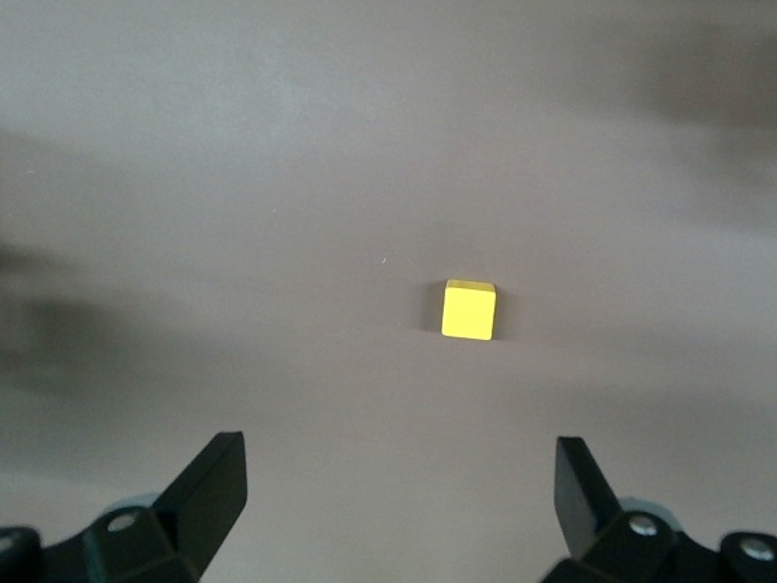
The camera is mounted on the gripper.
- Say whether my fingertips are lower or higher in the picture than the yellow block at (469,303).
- Lower
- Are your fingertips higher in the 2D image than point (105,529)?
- Yep
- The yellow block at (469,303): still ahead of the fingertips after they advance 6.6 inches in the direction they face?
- Yep
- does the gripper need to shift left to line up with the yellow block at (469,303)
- Nope
